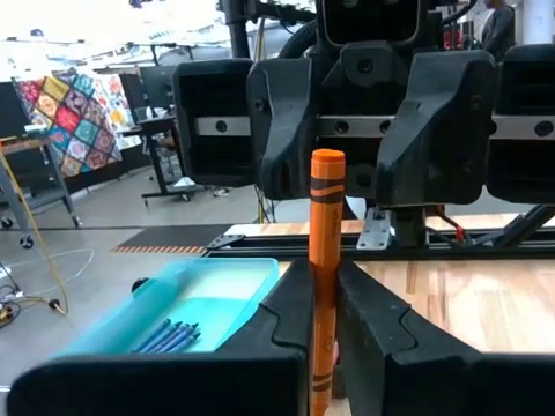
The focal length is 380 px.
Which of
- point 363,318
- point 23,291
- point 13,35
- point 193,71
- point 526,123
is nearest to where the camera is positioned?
point 363,318

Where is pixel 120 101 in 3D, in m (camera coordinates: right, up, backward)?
(-2.374, 1.623, -5.766)

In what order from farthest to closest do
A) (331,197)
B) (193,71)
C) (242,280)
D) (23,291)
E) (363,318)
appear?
(23,291) → (242,280) → (193,71) → (331,197) → (363,318)

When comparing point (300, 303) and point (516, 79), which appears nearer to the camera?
point (300, 303)

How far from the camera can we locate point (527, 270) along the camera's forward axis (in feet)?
1.651

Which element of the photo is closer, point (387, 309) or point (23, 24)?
point (387, 309)

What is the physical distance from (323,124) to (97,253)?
3549mm

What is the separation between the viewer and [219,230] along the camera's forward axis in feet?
10.800

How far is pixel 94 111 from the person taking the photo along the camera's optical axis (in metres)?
5.574

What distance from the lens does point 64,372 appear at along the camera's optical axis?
35mm

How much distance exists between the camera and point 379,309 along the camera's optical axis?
2.89 inches

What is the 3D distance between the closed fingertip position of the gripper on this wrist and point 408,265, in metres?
0.509

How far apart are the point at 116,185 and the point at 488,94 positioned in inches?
238.93

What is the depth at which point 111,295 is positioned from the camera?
2541 millimetres

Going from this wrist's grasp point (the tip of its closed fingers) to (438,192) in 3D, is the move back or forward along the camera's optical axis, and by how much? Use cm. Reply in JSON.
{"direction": "forward", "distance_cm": 3.6}

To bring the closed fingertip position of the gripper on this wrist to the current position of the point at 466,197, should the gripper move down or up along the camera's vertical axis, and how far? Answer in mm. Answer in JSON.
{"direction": "up", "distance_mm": 24}

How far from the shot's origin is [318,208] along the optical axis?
9.4 centimetres

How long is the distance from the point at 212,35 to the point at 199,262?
17.309 ft

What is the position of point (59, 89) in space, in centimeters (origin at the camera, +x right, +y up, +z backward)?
(-300.0, 163.3, -524.6)

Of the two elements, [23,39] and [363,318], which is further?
[23,39]

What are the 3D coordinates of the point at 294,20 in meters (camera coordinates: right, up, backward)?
(0.049, 0.545, -1.087)

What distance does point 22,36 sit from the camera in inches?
197.90

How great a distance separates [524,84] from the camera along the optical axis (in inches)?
5.88

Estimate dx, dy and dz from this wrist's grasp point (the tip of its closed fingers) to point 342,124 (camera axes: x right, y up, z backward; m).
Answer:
(0.016, 0.058, -0.061)

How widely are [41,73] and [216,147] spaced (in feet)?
20.285

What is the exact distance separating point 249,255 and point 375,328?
0.635 metres

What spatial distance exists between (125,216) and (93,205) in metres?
0.983
